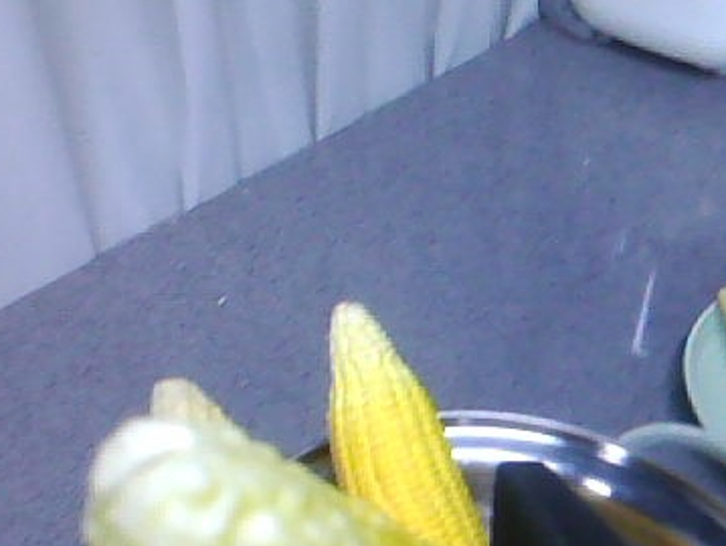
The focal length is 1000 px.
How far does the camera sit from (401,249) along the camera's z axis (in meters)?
0.678

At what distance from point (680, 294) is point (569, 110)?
213 millimetres

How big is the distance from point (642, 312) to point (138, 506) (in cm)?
58.2

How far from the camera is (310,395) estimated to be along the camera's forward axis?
586 mm

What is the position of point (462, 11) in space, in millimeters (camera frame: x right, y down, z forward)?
(81, -214, 821)

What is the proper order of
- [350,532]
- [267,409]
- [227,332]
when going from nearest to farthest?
[350,532], [267,409], [227,332]

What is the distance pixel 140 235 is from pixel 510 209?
26.0cm

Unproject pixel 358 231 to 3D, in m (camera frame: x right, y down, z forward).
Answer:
(-0.003, -0.029, 0.693)

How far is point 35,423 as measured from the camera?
572 millimetres

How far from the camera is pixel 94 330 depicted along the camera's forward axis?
626 mm

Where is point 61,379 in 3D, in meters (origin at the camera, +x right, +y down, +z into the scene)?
(-0.180, 0.064, 0.596)

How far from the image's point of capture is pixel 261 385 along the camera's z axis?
1.941ft

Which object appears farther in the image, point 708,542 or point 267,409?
point 267,409

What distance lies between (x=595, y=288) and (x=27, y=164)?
362 mm

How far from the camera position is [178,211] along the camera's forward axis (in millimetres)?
710

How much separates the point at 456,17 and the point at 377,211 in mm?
209

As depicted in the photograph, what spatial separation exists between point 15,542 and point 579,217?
1.373 feet

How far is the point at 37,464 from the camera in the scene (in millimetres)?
551

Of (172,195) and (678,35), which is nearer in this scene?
(172,195)

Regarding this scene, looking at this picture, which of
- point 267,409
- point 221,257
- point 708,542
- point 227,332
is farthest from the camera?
point 221,257

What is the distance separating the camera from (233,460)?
0.085m

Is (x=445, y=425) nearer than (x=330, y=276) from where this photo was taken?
Yes

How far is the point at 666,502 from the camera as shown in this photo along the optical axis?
14.85 inches
